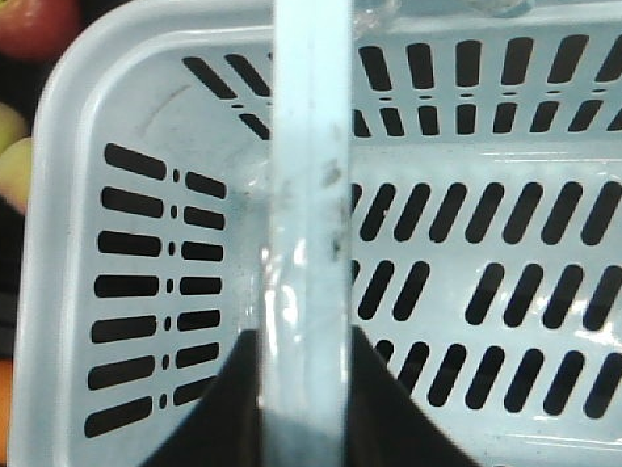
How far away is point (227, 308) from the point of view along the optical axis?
1.090 feet

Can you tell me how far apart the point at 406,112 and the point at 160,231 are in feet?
0.390

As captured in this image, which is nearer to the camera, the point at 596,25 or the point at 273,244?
the point at 273,244

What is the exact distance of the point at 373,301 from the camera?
0.332 metres

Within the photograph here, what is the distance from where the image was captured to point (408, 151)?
33.1 centimetres

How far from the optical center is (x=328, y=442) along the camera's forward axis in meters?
0.092

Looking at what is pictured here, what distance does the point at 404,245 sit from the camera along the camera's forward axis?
329mm

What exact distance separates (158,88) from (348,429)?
0.183 metres

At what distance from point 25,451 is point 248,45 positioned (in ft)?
0.500

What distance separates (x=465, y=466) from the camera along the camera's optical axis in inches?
2.98

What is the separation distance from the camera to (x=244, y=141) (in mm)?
318

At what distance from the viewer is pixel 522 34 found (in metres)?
0.204

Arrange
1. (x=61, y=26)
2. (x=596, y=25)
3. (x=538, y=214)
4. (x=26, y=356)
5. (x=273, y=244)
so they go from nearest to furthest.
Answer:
1. (x=273, y=244)
2. (x=596, y=25)
3. (x=26, y=356)
4. (x=538, y=214)
5. (x=61, y=26)

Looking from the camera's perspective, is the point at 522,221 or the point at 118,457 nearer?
the point at 118,457

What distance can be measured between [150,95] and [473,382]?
20.1 cm

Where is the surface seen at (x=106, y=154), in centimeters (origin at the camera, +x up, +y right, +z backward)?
(3.0, -7.7, -24.5)

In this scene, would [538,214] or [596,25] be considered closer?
[596,25]

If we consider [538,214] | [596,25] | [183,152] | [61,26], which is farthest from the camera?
[61,26]

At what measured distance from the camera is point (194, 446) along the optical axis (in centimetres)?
7.9

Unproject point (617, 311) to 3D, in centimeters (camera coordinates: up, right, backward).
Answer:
(-3.6, 14.1, -30.5)

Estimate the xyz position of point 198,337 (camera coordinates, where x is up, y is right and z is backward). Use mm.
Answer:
(-50, -53, -311)

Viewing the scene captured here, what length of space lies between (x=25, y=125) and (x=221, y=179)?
1.345ft

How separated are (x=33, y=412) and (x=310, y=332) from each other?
160mm
